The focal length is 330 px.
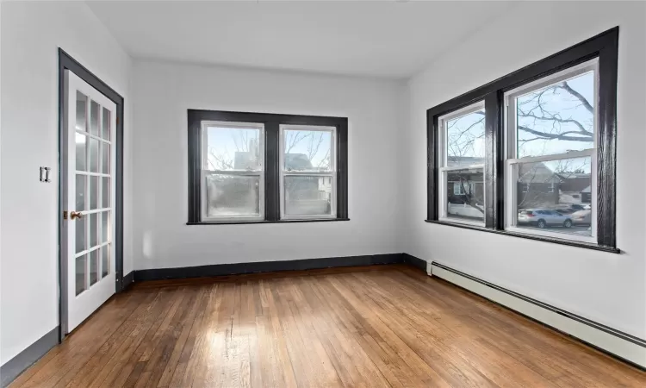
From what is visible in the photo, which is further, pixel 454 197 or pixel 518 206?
pixel 454 197

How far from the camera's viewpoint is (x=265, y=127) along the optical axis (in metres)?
4.67

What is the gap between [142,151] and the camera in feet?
13.9

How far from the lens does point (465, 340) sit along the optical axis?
254cm

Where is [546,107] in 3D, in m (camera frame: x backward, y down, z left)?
(-2.96, -0.77, -1.99)

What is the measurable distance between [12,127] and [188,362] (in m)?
1.86

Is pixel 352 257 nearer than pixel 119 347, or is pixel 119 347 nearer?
pixel 119 347

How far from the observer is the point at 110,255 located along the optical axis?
358 cm

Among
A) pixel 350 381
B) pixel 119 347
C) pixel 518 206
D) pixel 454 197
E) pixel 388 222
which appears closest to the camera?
pixel 350 381

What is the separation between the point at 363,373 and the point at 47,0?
11.2 ft

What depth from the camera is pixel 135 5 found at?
3010 mm

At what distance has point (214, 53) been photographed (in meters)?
4.04

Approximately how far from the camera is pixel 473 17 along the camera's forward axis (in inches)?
129

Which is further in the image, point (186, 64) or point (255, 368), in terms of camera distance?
point (186, 64)

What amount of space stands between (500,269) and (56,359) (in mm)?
3776

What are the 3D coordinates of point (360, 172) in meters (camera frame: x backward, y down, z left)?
(-5.04, -0.32, -0.57)

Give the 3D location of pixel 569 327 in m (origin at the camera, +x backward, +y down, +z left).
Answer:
(-2.59, 1.04, -1.93)

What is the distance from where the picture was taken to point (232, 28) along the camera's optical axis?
135 inches

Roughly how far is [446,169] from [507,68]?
1429 millimetres

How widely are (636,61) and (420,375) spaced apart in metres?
2.48

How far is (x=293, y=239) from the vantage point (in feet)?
15.5

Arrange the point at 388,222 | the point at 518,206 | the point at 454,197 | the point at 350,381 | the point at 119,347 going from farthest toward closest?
1. the point at 388,222
2. the point at 454,197
3. the point at 518,206
4. the point at 119,347
5. the point at 350,381

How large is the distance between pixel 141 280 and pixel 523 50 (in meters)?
4.94
